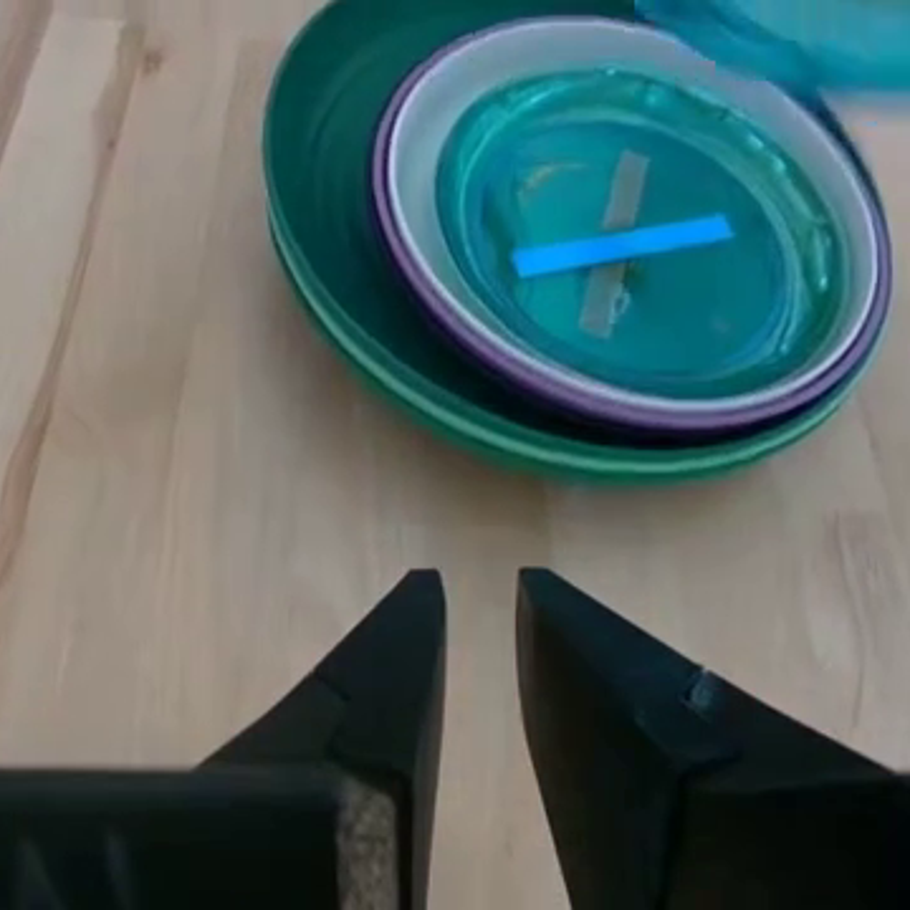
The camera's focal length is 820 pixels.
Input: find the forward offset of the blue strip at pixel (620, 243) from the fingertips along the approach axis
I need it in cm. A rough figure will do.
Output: about 22 centimeters
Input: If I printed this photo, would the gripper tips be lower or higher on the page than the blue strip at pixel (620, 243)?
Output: lower
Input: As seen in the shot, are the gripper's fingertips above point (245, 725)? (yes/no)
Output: yes
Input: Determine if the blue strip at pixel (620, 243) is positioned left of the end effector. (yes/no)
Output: no
